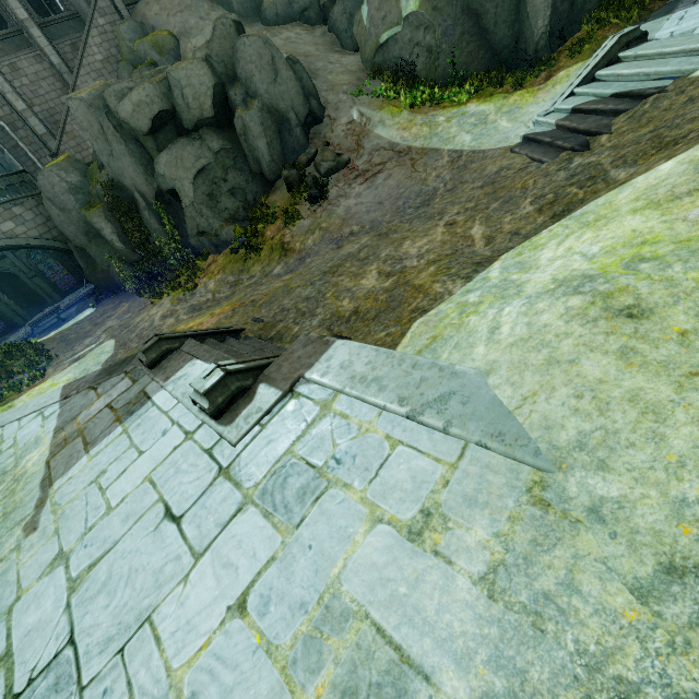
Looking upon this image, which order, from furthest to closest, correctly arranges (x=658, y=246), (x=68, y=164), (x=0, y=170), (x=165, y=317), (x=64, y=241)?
1. (x=0, y=170)
2. (x=64, y=241)
3. (x=68, y=164)
4. (x=165, y=317)
5. (x=658, y=246)

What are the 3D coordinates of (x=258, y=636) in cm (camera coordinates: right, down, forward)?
(-61, 190, 232)

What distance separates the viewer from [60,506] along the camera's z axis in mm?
4477

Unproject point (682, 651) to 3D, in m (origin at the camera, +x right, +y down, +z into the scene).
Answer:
(1.46, 1.32, 1.53)

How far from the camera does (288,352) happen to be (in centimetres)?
484

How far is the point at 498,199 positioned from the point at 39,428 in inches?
421

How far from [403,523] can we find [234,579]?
1402 millimetres

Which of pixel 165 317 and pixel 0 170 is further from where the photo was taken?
pixel 0 170

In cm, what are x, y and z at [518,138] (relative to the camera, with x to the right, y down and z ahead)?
(493, -617, 1020)

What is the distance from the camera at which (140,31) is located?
1994cm

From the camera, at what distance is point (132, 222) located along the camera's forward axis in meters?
18.2

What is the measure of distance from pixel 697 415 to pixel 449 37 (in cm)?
1737

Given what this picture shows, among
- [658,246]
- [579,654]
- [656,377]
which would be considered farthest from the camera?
[658,246]

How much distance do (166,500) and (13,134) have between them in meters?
28.0

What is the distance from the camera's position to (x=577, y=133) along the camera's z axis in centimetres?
816

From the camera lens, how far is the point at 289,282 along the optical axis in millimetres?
9680

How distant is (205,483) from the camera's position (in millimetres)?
3656

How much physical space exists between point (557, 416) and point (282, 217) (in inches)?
526

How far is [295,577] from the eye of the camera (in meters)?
2.52

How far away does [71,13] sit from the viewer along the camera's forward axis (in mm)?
20906

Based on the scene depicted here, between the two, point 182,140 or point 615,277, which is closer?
point 615,277

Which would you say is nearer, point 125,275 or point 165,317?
point 165,317

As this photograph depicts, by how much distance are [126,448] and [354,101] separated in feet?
52.6
